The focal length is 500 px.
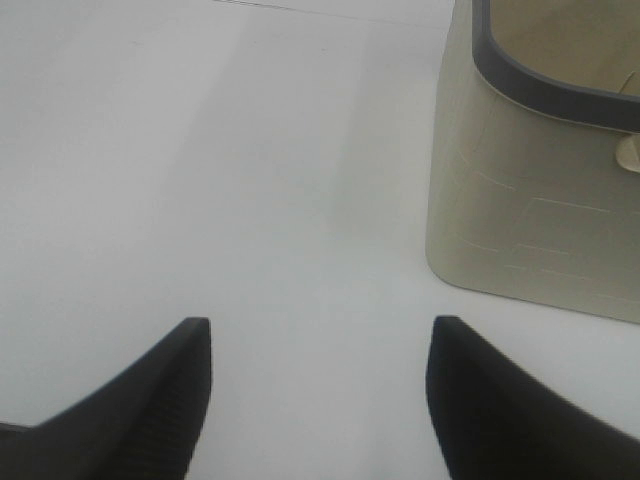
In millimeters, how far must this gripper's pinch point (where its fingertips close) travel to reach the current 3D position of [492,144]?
208

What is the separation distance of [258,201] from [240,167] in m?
0.05

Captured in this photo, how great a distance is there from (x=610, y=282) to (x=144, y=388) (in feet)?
1.17

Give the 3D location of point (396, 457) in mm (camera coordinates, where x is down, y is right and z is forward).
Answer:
(151, 49, 325)

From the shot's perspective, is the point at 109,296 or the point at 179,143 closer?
the point at 109,296

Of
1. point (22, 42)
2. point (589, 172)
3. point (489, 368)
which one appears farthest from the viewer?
point (22, 42)

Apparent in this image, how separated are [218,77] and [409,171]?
241 millimetres

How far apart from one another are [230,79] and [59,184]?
0.695 feet

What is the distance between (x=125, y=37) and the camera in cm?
59.4

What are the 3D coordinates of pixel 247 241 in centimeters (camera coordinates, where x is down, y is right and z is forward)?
(1.6, -6.2, 42.3)

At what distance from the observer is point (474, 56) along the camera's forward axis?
27.9 cm

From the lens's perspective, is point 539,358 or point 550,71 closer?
point 539,358

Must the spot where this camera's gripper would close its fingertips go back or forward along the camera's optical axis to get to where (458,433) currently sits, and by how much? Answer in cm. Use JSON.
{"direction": "back", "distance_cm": 1.9}

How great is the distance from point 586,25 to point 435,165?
189mm

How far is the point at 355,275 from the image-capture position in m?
0.41

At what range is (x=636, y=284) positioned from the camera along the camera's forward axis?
350 mm

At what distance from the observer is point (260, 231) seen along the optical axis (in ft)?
1.41

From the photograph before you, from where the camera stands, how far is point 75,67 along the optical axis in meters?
0.55

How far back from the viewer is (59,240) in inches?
16.25

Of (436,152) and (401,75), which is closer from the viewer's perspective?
(436,152)

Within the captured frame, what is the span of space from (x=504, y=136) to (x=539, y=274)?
0.439ft

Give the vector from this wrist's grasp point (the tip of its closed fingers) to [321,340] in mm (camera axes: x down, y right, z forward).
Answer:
(56, 1, 251)

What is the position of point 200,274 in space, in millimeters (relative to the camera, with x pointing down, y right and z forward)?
(41, -96, 401)

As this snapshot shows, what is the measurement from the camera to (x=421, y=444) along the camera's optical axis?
33.0 cm

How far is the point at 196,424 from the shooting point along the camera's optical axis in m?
0.11

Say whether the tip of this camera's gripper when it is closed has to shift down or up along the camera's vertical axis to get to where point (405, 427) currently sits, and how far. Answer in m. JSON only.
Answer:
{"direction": "down", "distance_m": 0.105}

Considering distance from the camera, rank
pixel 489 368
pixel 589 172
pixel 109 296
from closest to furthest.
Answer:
pixel 489 368 < pixel 589 172 < pixel 109 296
